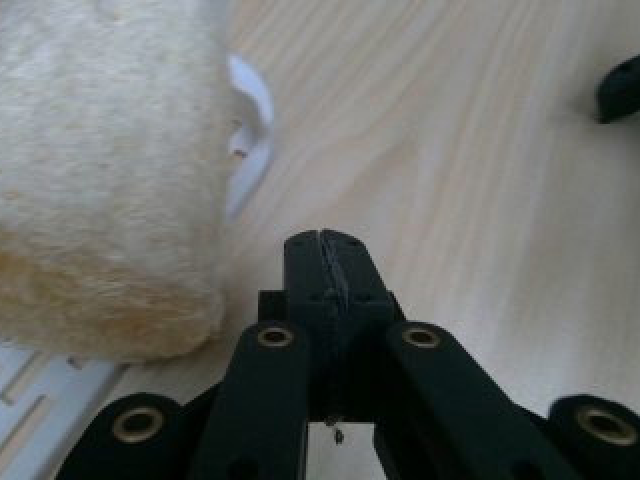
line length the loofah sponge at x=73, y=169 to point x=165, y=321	35mm
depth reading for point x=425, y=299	141mm
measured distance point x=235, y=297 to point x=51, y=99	74mm
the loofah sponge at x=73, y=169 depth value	71mm
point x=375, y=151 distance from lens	165mm
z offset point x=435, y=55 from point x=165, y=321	107mm
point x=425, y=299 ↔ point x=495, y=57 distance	124mm
